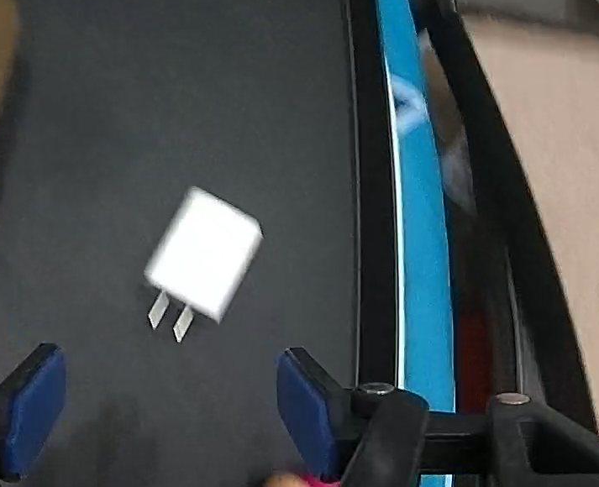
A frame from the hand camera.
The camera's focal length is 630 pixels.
<question>Where in the image can you see the white charger?</question>
<answer><207, 264></answer>
<question>Let me know the depth of the spot at pixel <185, 475>.</question>
<answer>~26.7 centimetres.</answer>
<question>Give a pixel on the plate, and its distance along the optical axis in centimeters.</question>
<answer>This image doesn't seem to have a plate in it.</answer>
<question>Please determine how far apart the spot at pixel <278, 285> and the spot at pixel <354, 180> are.</question>
<answer>~7.3 centimetres.</answer>
